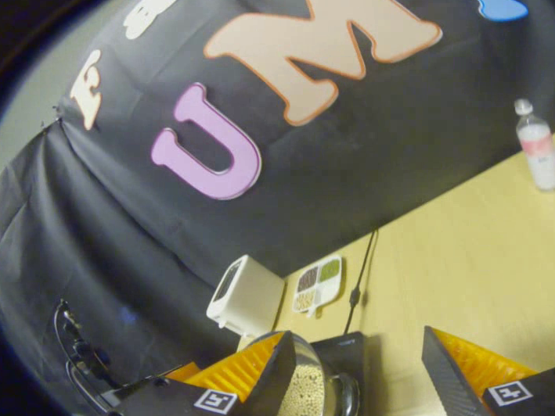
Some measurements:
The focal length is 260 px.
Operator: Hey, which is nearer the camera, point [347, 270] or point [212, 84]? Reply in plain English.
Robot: Looking at point [347, 270] and point [212, 84], the camera sits closer to point [212, 84].
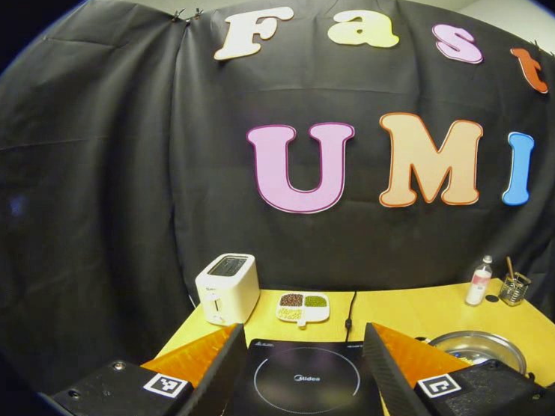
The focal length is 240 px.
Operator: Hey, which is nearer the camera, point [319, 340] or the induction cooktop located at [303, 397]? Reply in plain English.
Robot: Looking at point [319, 340] and the induction cooktop located at [303, 397], the camera sits closer to the induction cooktop located at [303, 397].
